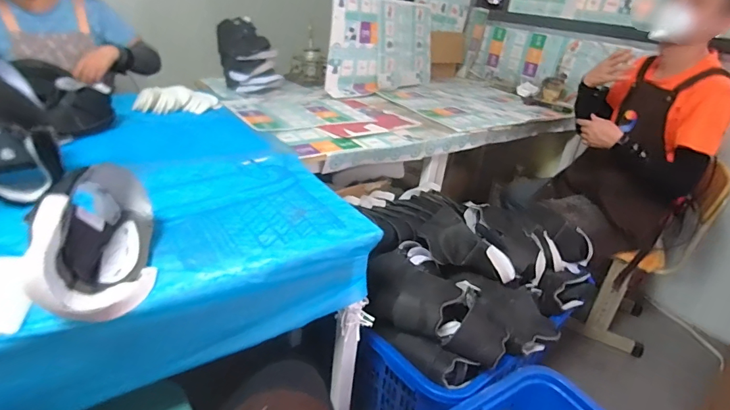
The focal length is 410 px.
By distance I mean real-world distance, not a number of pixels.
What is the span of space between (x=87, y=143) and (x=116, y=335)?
2.366 ft

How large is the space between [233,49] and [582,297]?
160.7 centimetres

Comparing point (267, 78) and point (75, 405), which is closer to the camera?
point (75, 405)

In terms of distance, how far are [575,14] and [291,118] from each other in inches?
62.13

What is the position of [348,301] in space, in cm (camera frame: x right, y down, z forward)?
(-3.6, 20.7, 87.4)

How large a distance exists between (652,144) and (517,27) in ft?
4.09

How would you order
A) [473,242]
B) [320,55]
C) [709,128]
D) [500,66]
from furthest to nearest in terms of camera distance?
[500,66]
[320,55]
[709,128]
[473,242]

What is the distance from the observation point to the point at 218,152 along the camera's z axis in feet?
3.67

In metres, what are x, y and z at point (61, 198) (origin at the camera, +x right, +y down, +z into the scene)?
(-0.408, -0.009, 0.551)

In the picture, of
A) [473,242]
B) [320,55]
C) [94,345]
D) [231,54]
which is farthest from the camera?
[320,55]

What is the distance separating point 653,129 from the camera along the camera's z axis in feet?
4.57

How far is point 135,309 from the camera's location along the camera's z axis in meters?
0.59

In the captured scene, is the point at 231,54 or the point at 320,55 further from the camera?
the point at 320,55

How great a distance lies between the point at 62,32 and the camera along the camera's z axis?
159.4cm

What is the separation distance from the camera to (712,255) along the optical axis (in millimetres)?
1807

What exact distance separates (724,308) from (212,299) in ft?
6.78

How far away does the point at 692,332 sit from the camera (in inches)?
64.53

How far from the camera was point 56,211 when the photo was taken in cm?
54.3

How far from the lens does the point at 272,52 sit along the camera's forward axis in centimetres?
172.3

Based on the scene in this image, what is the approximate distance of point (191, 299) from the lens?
634 mm

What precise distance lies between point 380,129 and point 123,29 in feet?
3.67

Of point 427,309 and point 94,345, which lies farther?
point 427,309

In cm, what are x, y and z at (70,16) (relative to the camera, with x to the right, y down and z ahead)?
(-114.2, -72.9, 158.6)
